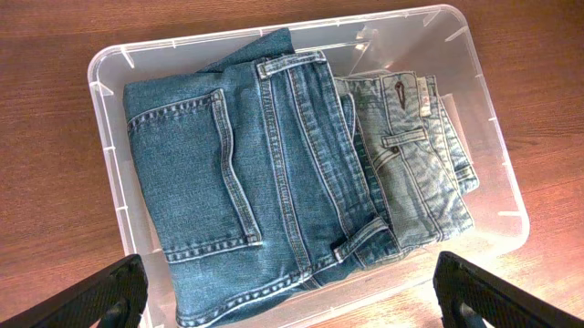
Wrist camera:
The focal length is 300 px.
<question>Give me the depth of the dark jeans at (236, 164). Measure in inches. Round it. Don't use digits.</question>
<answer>eleven inches</answer>
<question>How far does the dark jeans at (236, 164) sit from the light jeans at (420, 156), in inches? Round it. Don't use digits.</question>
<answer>eight inches</answer>
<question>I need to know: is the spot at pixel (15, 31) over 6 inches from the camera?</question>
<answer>yes</answer>
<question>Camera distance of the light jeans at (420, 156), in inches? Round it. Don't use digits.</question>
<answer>thirteen inches</answer>
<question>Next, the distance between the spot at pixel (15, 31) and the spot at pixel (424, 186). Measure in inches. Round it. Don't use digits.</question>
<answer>twenty-one inches</answer>
